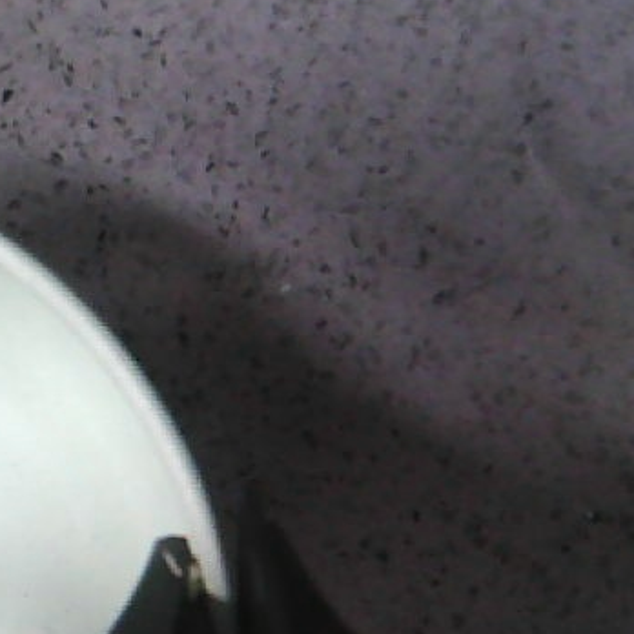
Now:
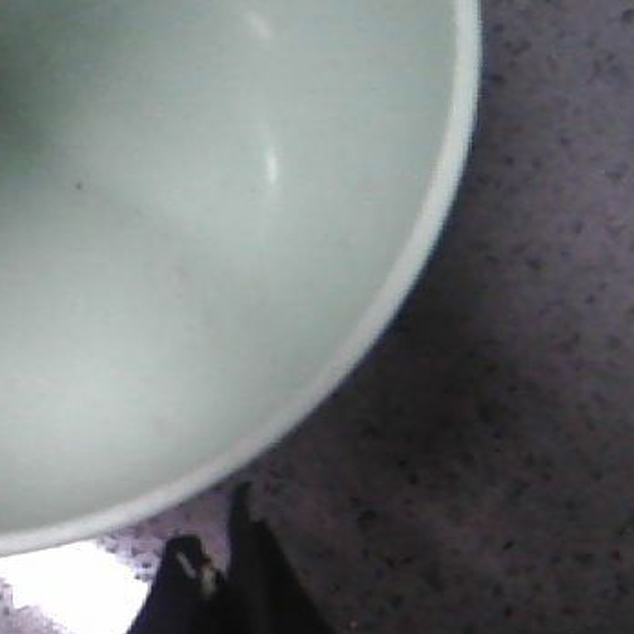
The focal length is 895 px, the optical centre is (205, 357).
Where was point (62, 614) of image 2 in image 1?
out of view
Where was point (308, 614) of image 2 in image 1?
on the gripper
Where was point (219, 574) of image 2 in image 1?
on the gripper
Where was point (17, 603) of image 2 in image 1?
out of view
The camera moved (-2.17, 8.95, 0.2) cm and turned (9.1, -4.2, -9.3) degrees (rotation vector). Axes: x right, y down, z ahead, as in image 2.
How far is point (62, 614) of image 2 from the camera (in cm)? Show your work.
In image 1: out of view, so can't triangulate
Depth ≈ 15.9 cm
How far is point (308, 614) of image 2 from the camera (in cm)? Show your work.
In image 1: it moves with the camera, so can't triangulate
Depth ≈ 9.0 cm
